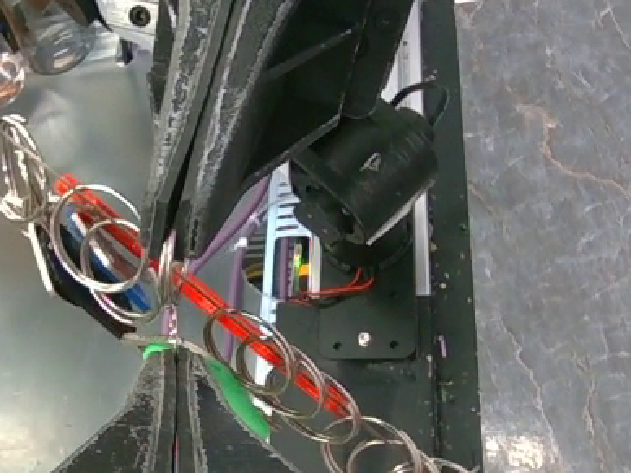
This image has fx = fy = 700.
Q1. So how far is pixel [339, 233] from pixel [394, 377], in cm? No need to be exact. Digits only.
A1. 13

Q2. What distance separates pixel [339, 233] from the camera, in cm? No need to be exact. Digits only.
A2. 45

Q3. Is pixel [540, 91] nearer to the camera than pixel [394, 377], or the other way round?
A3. pixel [394, 377]

